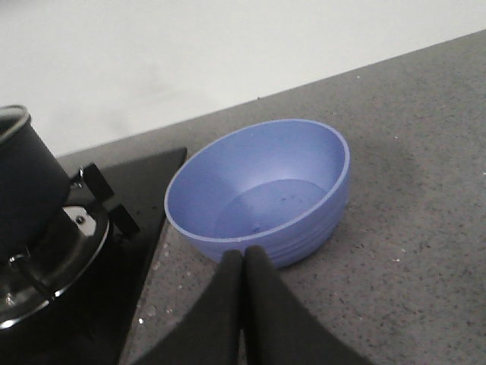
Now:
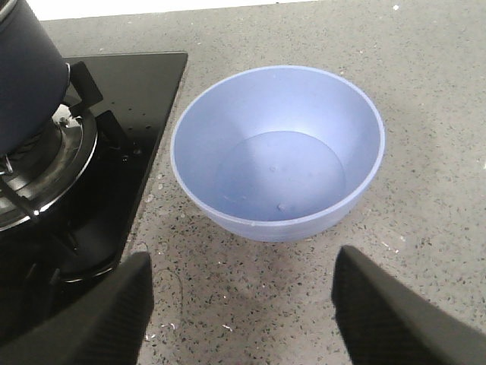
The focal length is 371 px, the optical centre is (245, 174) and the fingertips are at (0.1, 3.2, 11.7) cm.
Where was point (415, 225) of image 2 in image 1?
[411, 233]
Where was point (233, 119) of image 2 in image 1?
[223, 178]
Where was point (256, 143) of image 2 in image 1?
[248, 196]
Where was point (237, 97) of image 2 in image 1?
[223, 158]
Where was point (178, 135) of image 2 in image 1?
[172, 194]
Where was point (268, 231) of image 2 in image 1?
[254, 245]
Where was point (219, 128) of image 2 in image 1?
[211, 187]
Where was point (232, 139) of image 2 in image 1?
[225, 196]
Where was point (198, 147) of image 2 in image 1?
[193, 205]
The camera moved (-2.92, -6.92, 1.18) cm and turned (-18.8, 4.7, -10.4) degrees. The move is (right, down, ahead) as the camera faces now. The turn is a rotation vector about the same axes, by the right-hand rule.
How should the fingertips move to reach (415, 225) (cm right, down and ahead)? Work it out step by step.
Match in image 1: (411, 233)
Lens distortion: small
With the camera's turn undone = (411, 233) rotated by (18.8, -4.7, 10.4) degrees = (372, 136)
Parallax in y = 136 − 225 = -89 px
Pixels from centre = 136 − 174 = -38 px
Depth = (focal length × move down − pixels from centre × move ahead) ÷ parallax = (371 × (-6.92) − (-38) × 1.18) ÷ (-89) = (-2567.32 − (-44.84)) ÷ (-89) = -2522.48 ÷ (-89) = 28.3 cm
Right of the camera = (x − centre x) × depth ÷ focal length = (415 − 245) × 28.3 ÷ 371 = 13.0 cm
Down from the camera = (y − centre y) × depth ÷ focal length = (225 − 174) × 28.3 ÷ 371 = 3.9 cm
From the fingertips = (right, down, depth) − fingertips = (13.0, 3.9, 28.3) − (0.1, 3.2, 11.7) = (12.9, 0.7, 16.6) cm
Between the fingers? no
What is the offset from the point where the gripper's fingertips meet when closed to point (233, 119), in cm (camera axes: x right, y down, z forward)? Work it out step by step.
Match in image 1: (223, 178)
Lens distortion: small
With the camera's turn undone = (223, 178) rotated by (18.8, -4.7, 10.4) degrees = (201, 45)
Parallax in y = 45 − 119 = -74 px
Pixels from centre = 45 − 174 = -129 px
Depth = (focal length × move down − pixels from centre × move ahead) ÷ parallax = (371 × (-6.92) − (-129) × 1.18) ÷ (-74) = (-2567.32 − (-152.22)) ÷ (-74) = -2415.1 ÷ (-74) = 32.6 cm
Right of the camera = (x − centre x) × depth ÷ focal length = (233 − 245) × 32.6 ÷ 371 = -1.1 cm
Down from the camera = (y − centre y) × depth ÷ focal length = (119 − 174) × 32.6 ÷ 371 = -4.8 cm
From the fingertips = (right, down, depth) − fingertips = (-1.1, -4.8, 32.6) − (0.1, 3.2, 11.7) = (-1.2, -8.0, 20.9) cm
Between the fingers? no
